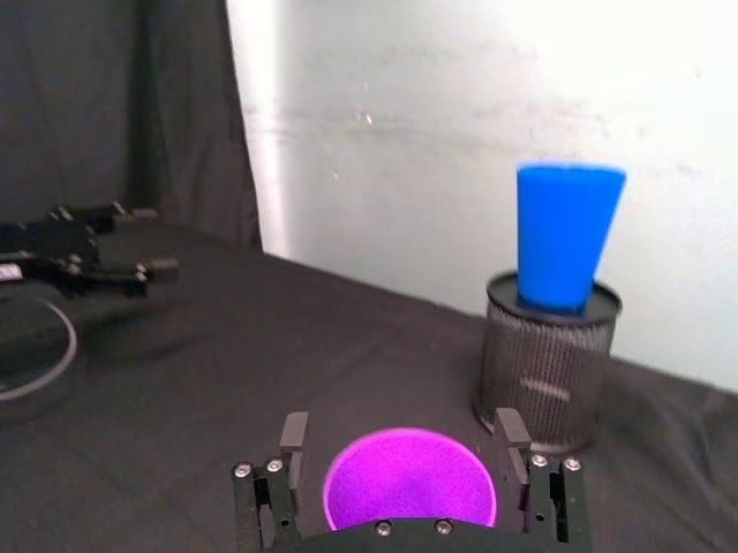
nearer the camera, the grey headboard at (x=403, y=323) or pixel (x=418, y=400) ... Not found.
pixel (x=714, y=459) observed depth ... 11.4 inches.
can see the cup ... 1.
